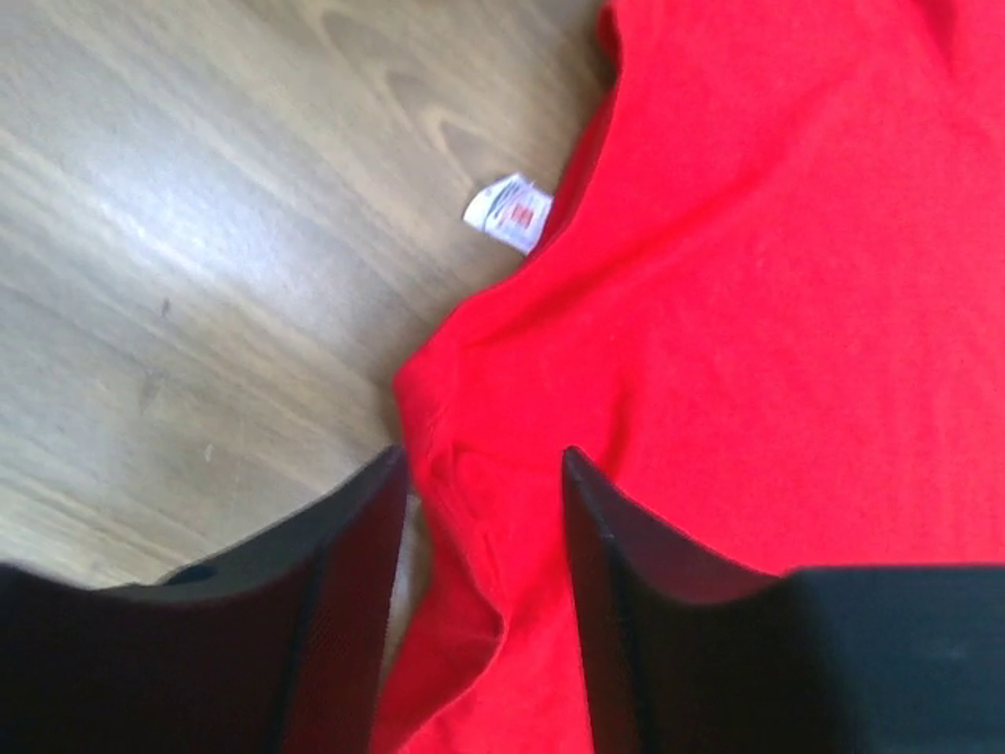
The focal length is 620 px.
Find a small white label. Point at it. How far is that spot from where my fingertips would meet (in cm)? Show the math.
Where the fingertips would meet: pixel (480, 462), depth ~ 14.9 cm
Small white label: pixel (507, 211), depth ~ 23.2 cm
Ahead = object depth - fingertip depth = 23.2 - 14.9 = 8.3 cm
Right of the fingertips ~ 0.7 cm
Down from the fingertips ~ -8.4 cm
Distance = sqrt(ahead**2 + right**2 + down**2) = sqrt(8.3**2 + 0.7**2 + (-8.4)**2) = 11.8 cm
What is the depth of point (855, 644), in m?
0.030
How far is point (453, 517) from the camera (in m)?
0.222
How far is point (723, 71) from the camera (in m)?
0.265
